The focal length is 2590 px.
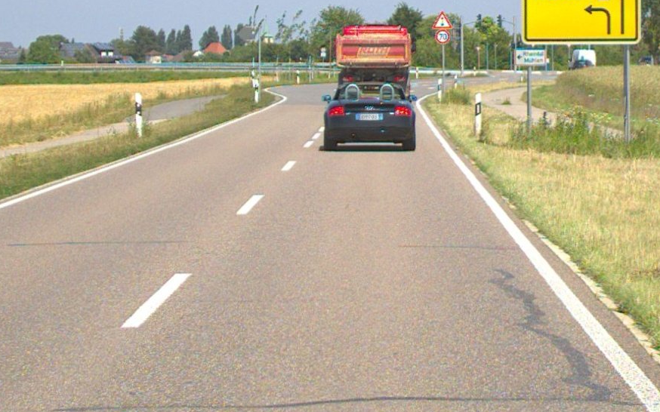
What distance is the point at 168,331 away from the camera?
50.0 feet

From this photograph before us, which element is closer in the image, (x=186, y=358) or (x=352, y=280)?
(x=186, y=358)

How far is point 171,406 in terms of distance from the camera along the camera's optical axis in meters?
11.9

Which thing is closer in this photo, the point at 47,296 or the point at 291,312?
the point at 291,312

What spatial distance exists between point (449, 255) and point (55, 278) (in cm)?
375

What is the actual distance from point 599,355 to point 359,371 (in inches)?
63.5

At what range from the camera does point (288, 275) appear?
19232 millimetres

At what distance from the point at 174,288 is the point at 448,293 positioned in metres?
1.96

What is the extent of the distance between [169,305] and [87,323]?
1.20 meters

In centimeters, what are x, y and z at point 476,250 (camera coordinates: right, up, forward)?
(124, -38, 2194)

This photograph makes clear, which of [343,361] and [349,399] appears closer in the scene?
[349,399]

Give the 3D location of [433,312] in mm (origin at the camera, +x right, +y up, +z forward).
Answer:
(660, -672, 16520)

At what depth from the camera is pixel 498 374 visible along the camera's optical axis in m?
13.1

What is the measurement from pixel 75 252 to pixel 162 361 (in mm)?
8202

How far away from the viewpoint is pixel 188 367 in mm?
13310

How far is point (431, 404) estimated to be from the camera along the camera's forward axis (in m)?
11.9

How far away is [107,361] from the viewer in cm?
1374

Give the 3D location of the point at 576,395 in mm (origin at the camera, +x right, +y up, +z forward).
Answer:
(1173, -894, 12320)

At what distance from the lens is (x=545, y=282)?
1893 cm

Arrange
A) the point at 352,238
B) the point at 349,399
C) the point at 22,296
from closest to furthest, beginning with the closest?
1. the point at 349,399
2. the point at 22,296
3. the point at 352,238

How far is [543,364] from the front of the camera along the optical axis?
1360cm

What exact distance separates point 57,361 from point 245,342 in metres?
1.33

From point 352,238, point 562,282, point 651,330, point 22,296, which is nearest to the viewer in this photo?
point 651,330
